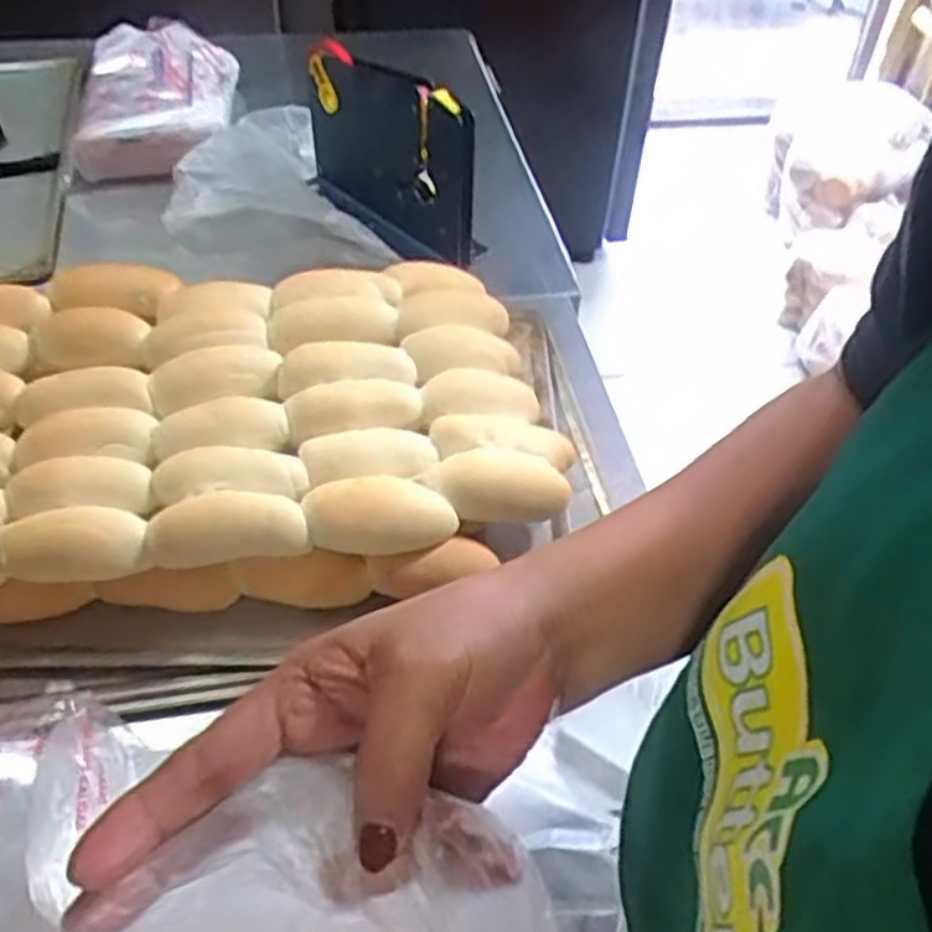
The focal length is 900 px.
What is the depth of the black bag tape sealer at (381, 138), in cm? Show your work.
Edge pixels: (321, 41), (466, 267)
Physical span ≈ 24.0 cm
Span in the image = √((466 − 321)² + (267 − 41)²) = 269 px
Distance = focal length × physical span ÷ span in the image = 900 × 24.0 ÷ 269 = 80.3 cm
